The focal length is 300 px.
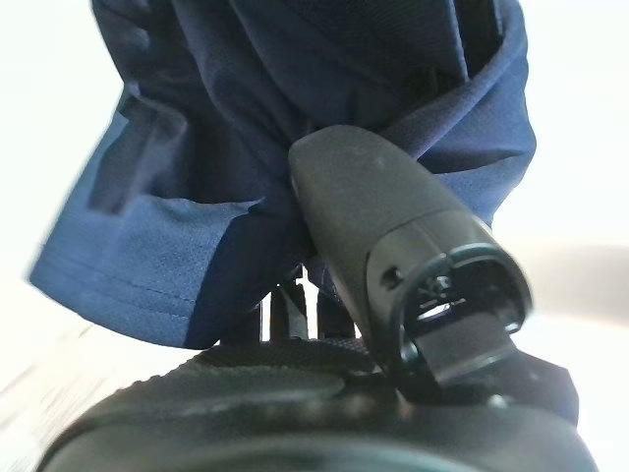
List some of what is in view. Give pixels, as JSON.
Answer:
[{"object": "blue cloth", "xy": [295, 118]}]

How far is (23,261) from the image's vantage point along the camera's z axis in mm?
370
